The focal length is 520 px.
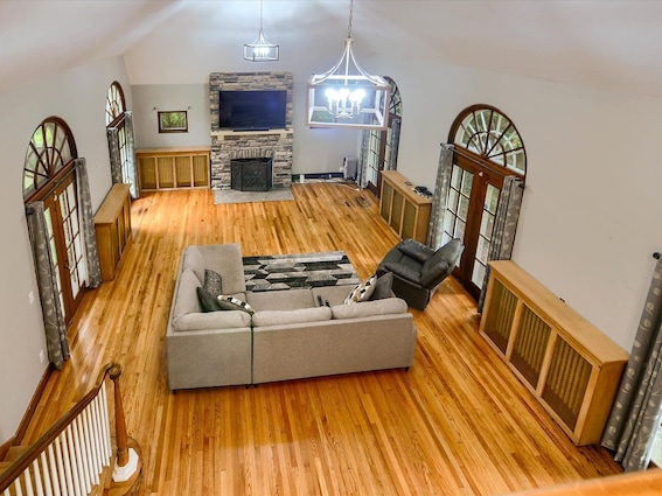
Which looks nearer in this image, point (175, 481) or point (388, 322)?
point (175, 481)

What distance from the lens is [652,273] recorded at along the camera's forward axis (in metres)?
4.29

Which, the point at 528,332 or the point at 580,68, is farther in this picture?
the point at 528,332

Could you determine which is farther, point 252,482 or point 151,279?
point 151,279

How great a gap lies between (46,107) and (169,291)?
2851 mm

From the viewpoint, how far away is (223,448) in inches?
181

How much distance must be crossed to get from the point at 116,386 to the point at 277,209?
7179 millimetres

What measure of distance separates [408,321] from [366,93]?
7.73 ft

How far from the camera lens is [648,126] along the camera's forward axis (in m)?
4.25

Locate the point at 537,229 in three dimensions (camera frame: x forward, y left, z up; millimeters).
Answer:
(5833, -2336, 211)

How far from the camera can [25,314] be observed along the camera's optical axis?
4.84 metres

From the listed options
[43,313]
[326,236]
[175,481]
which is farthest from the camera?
[326,236]

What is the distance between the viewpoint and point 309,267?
806 centimetres

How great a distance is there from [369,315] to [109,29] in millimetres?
3748

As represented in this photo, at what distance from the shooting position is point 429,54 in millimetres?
7585

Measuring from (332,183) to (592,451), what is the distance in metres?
8.71

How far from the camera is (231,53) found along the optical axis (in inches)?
408

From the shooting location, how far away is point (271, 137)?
38.3 ft

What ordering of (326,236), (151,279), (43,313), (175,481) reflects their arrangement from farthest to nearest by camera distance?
(326,236), (151,279), (43,313), (175,481)

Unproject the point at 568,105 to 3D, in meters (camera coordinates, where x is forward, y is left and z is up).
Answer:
(5.20, -2.39, 1.44)

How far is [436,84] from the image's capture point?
8.08 meters

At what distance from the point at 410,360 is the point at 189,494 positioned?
2.59m

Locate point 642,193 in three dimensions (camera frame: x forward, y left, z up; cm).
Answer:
(435, -264, 46)
